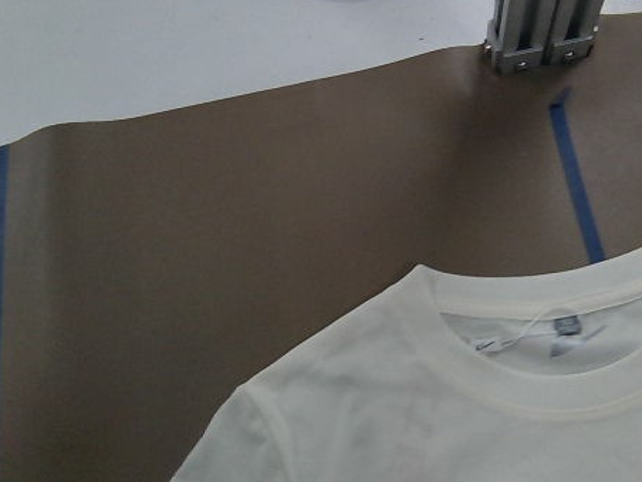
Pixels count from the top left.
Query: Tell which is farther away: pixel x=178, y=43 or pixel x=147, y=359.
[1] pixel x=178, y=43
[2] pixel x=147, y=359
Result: 1
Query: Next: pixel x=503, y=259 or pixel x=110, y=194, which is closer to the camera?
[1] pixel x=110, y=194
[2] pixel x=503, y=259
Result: 2
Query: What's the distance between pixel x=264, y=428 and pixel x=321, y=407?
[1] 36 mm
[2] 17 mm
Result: 1
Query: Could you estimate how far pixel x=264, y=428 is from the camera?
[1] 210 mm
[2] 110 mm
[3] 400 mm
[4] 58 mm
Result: 3
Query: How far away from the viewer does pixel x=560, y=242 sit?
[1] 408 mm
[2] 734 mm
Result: 1
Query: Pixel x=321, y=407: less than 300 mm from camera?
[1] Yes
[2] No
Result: 2
